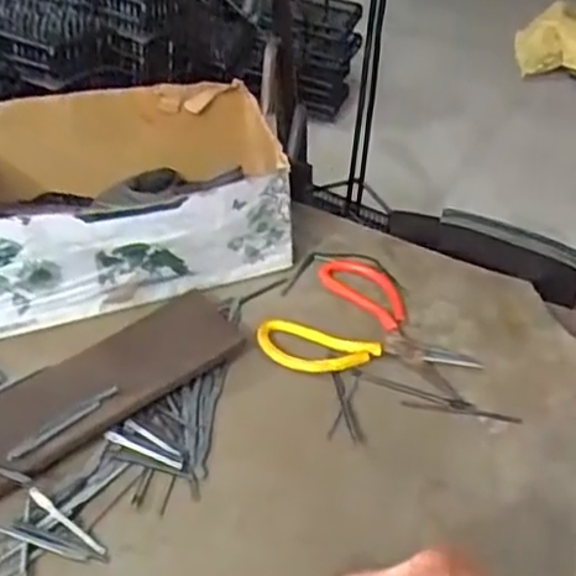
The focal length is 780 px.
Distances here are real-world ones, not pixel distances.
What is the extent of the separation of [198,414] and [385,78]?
1.62 m

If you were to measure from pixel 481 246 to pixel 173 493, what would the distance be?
1.225 feet

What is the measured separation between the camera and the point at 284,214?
2.322 ft

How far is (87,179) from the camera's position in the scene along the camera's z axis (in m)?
0.81

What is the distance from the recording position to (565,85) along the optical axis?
2169mm

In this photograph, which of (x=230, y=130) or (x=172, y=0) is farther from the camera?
(x=172, y=0)

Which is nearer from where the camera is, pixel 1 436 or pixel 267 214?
pixel 1 436

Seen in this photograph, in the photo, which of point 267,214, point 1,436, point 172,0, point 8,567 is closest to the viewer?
point 8,567

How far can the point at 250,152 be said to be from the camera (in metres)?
0.83

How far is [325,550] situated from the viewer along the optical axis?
1.724 ft

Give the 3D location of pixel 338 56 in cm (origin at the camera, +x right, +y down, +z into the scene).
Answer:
(14.5, -64.7, 222.3)

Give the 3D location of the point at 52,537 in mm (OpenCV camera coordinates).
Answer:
(-157, 168, 532)

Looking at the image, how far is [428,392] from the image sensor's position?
632mm

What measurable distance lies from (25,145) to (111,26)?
0.70 metres

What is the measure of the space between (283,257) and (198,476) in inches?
9.51

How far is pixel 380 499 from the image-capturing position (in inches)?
22.01

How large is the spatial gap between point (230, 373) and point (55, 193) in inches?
11.76

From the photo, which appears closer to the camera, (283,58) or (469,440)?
(469,440)

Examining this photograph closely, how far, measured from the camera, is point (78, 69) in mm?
1250

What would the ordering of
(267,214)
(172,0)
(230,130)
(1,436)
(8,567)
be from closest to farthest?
(8,567), (1,436), (267,214), (230,130), (172,0)

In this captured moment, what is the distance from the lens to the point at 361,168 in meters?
1.38

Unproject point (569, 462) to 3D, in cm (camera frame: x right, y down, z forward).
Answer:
(21.8, 13.6, 57.8)

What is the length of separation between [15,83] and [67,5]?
265 millimetres
